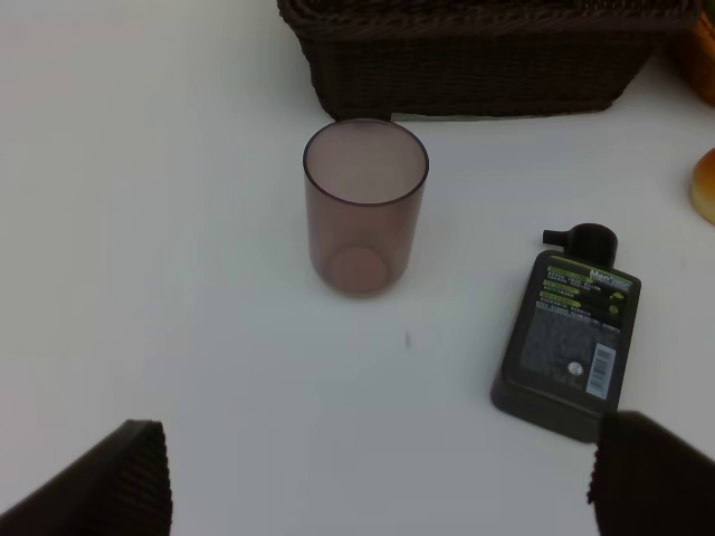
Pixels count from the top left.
(1) Would the cup make it through a 3 centimeters-wide passage? True or false?
Solution: false
(2) Report the depth value at the dark brown basket. I need it in cm.
Solution: 46.7
(3) Give me the depth of the cup. I need it in cm.
Solution: 41.3
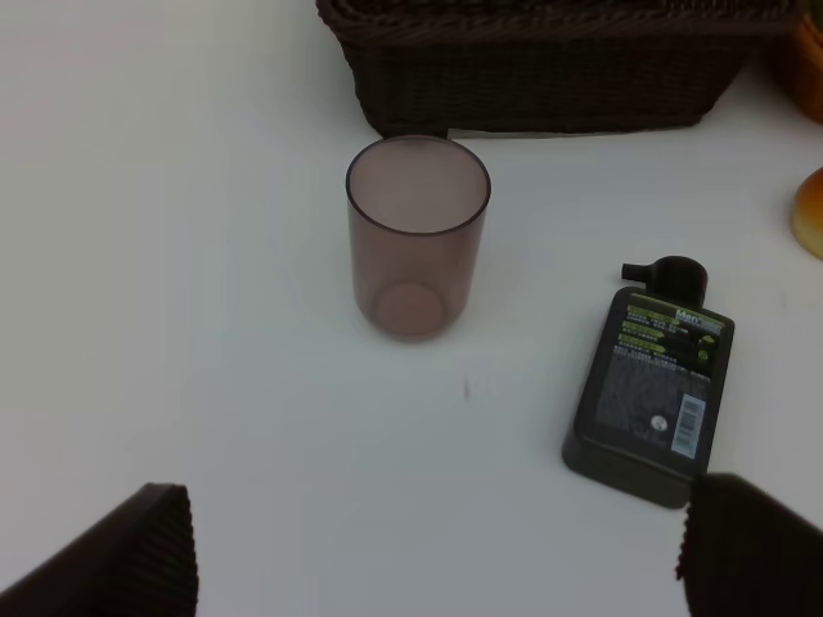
(4) Report the depth value at the dark brown basket. I need it in cm.
Solution: 46.5
(5) Give me the depth of the cup. I need it in cm.
Solution: 41.2
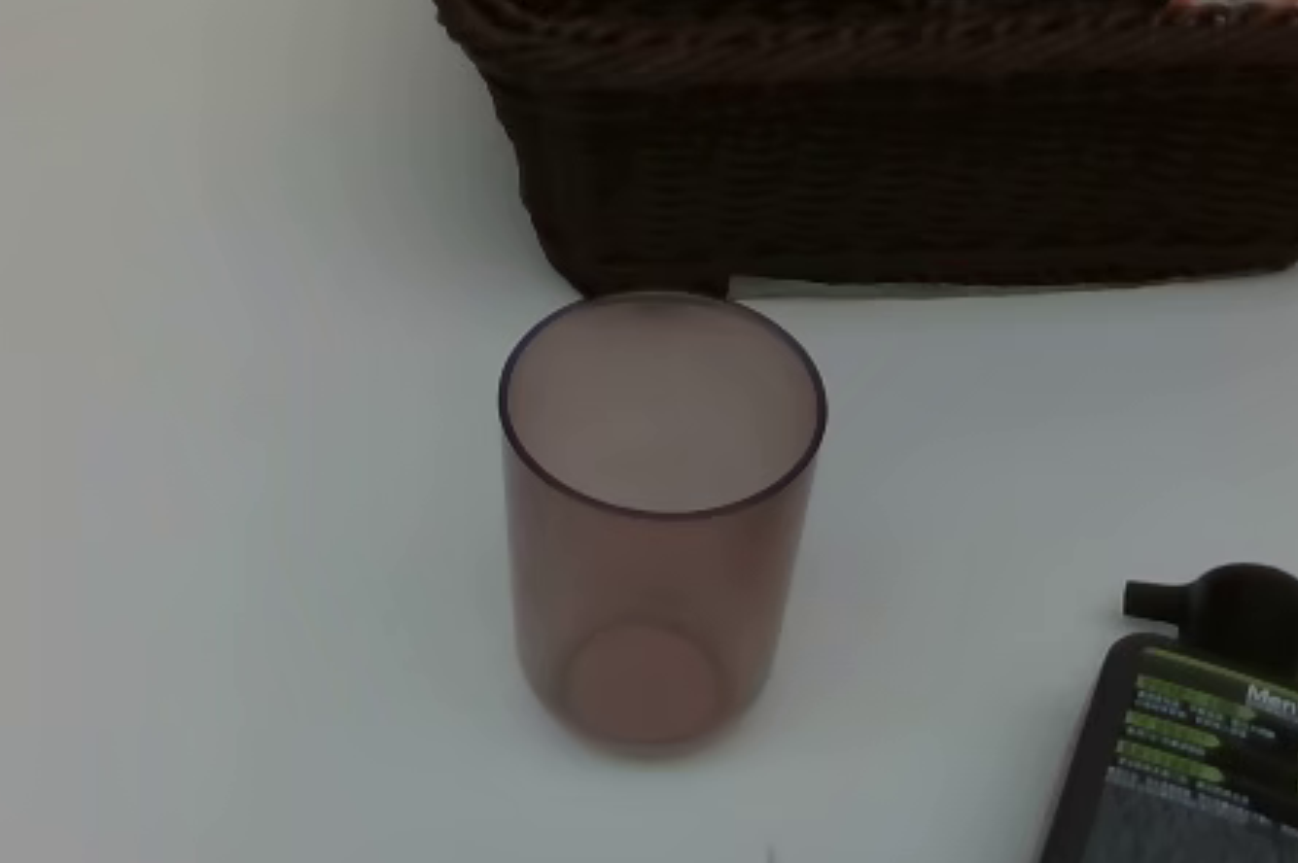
(6) Report the depth value at the dark brown basket. I need it in cm.
Solution: 47.1
(7) Give me the depth of the cup. I need it in cm.
Solution: 41.4
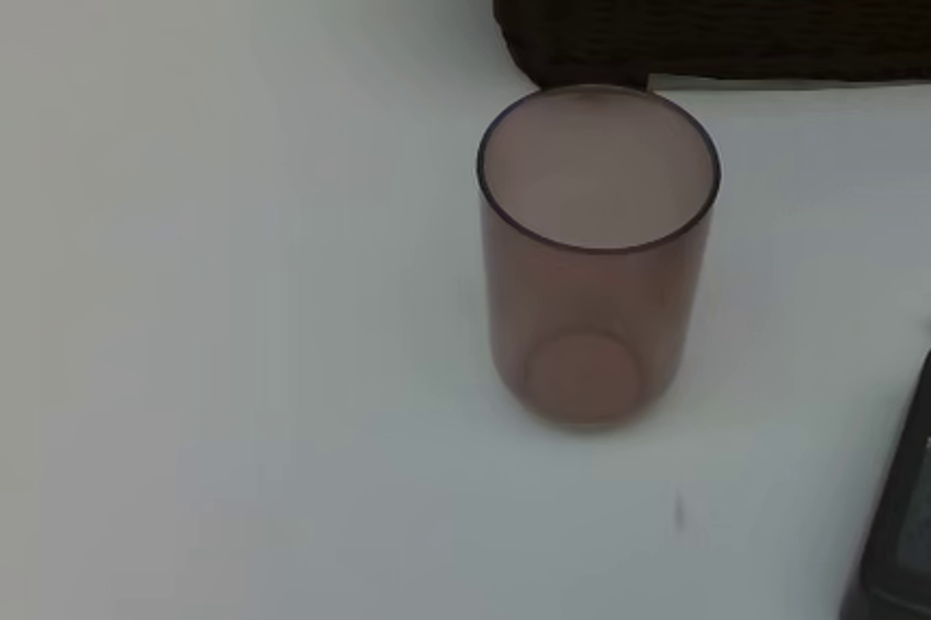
(8) Report the depth value at the cup. I need it in cm.
Solution: 41.2
